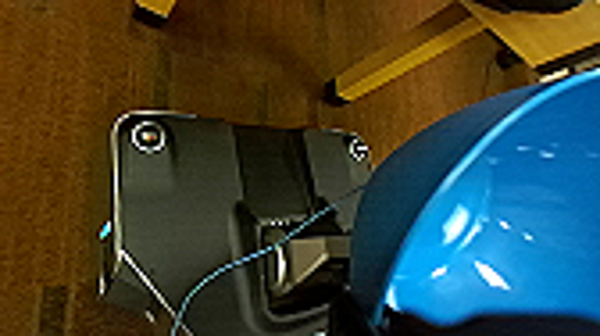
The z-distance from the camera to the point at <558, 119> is 141 millimetres.
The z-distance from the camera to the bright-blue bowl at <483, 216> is 174 millimetres.
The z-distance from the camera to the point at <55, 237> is 697 millimetres.
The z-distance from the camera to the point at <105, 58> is 834 millimetres.
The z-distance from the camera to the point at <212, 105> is 984 millimetres.
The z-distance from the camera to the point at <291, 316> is 592 millimetres.
